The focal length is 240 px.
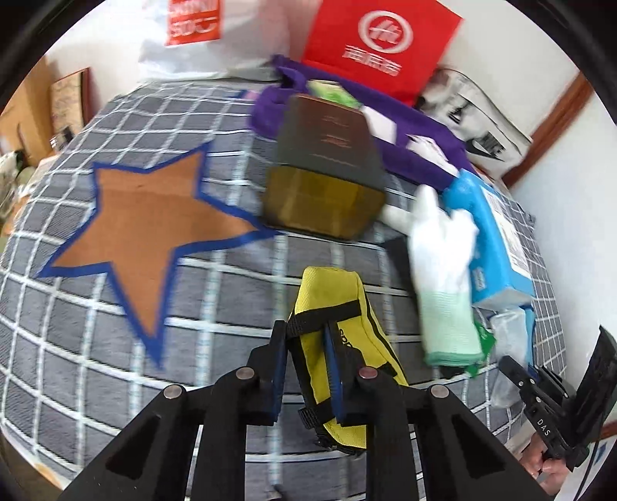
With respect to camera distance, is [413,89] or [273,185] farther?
[413,89]

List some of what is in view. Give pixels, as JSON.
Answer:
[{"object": "yellow pouch", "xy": [332, 301]}]

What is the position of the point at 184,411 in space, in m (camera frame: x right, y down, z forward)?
(-0.037, 0.044, 0.057)

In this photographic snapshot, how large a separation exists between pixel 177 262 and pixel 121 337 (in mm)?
63

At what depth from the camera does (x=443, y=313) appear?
0.15 meters

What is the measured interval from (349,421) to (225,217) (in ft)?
0.50

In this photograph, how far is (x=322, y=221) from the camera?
0.550 feet

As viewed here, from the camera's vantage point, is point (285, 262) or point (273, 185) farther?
point (285, 262)

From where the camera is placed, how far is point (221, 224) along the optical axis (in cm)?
16.3

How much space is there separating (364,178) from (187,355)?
0.491 feet

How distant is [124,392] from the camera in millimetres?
96

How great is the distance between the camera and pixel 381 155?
233 mm

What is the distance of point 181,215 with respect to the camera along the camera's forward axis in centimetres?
15.6

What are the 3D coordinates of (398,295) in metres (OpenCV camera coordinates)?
(0.076, 0.022, 0.181)

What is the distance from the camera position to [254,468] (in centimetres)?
9.9

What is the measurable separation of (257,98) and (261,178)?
97 mm

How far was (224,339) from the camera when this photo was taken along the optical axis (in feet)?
0.42
